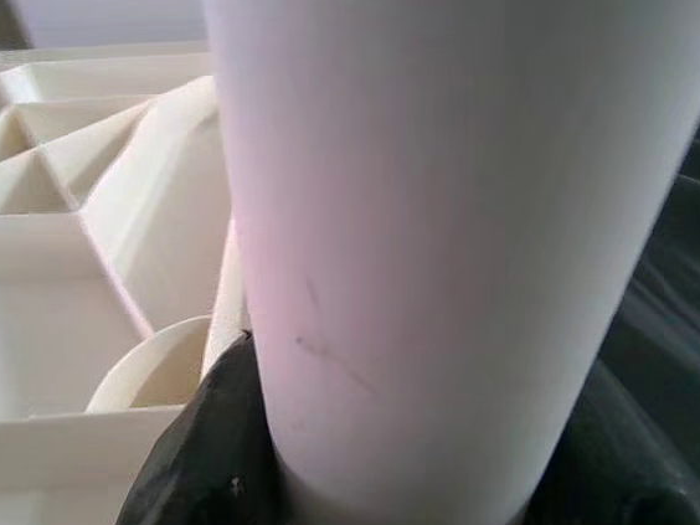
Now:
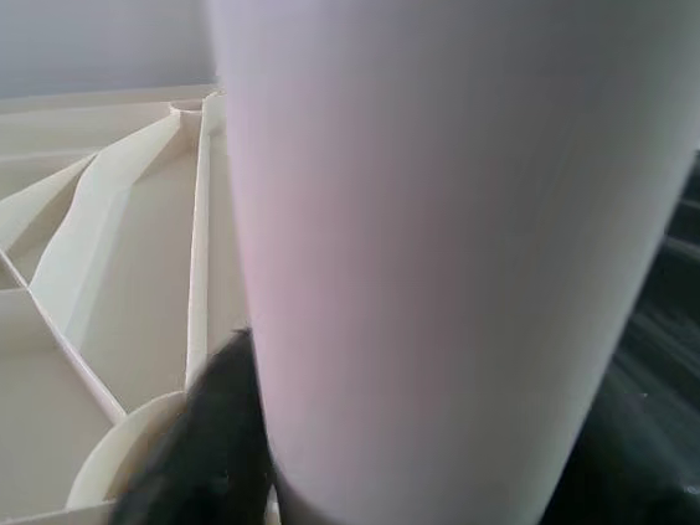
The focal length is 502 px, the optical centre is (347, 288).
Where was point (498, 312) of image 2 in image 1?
[459, 128]
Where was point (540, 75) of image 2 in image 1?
out of view
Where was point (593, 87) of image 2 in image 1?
out of view
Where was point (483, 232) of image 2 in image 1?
[438, 13]
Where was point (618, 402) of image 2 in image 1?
on the gripper
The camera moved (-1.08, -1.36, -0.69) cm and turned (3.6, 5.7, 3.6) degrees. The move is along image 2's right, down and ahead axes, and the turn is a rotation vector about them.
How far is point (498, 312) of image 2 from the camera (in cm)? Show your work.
Match in image 1: (459, 128)
Lens distortion: small
Without the rotation = (459, 128) rotated by (-3.6, -5.7, -3.6) degrees = (397, 159)
Disparity in y = 159 - 312 = -153 px
Pixels from centre = 159 - 288 = -129 px
Depth = (focal length · move down - pixels from centre · move ahead) / disparity = (502 · (-1.36) - (-129) · (-0.69)) / (-153) = (-682.72 - 89.01) / (-153) = -771.73 / (-153) = 5.0 cm
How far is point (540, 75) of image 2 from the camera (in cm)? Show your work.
Match in image 1: out of view, so can't triangulate
Depth by eye ≈ 4.0 cm
